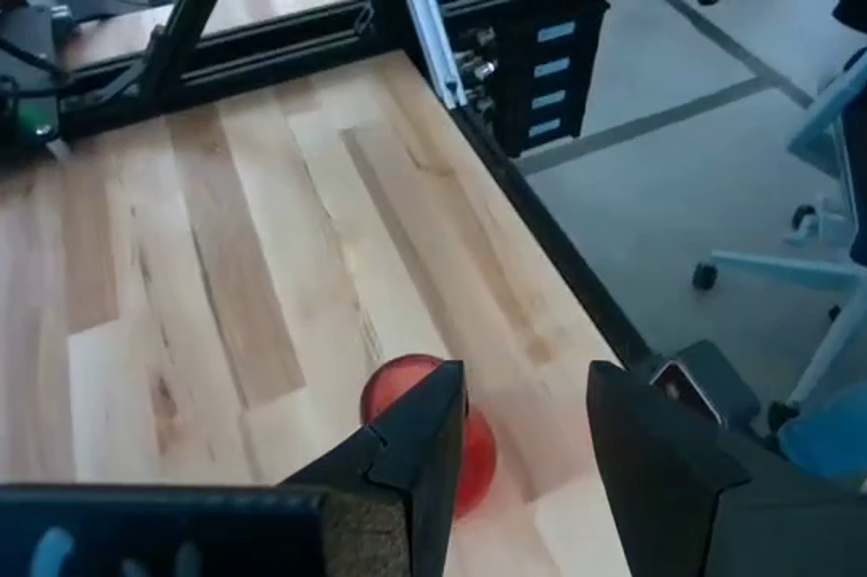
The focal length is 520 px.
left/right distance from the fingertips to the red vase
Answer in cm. 4.6 cm left
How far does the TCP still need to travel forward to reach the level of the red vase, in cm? 9.9 cm
